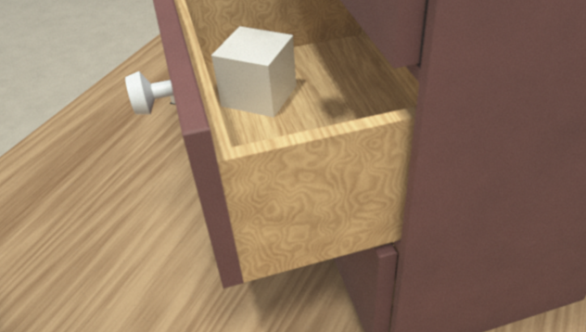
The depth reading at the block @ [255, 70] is 39.6 cm.
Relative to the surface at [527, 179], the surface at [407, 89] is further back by 12.8 cm.
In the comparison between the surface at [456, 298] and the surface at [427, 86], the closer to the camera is the surface at [427, 86].
